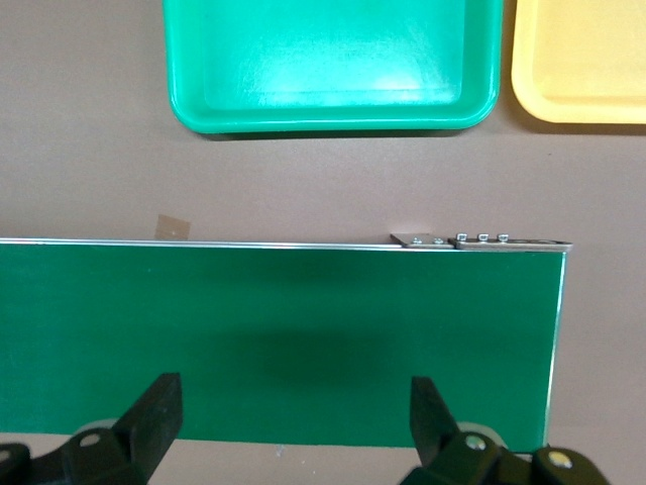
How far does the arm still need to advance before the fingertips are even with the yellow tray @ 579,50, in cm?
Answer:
16.1 cm.
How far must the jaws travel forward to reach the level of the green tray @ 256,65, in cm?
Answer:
17.7 cm.
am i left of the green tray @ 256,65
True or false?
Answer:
False.
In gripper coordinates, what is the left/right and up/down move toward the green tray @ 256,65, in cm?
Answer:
Left by 4.4 cm; up by 18.7 cm.
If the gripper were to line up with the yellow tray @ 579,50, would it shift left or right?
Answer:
Right.
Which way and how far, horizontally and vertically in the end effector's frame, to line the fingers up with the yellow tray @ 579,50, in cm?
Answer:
Right by 21.2 cm; up by 19.4 cm.
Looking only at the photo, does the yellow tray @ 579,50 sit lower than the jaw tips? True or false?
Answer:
False.
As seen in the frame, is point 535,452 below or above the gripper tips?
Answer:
Below.
